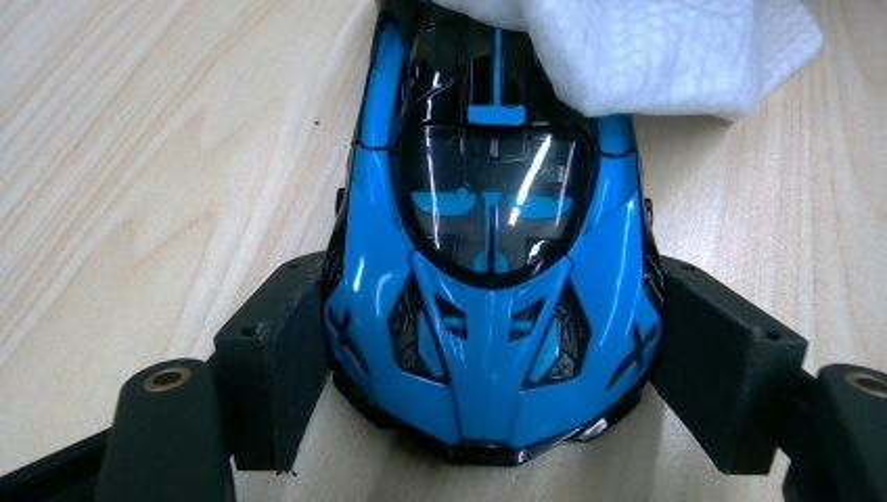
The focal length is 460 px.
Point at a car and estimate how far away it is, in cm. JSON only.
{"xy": [490, 298], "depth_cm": 8.0}
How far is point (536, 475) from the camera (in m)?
0.097
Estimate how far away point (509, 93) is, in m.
0.088
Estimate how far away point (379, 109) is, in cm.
9.5
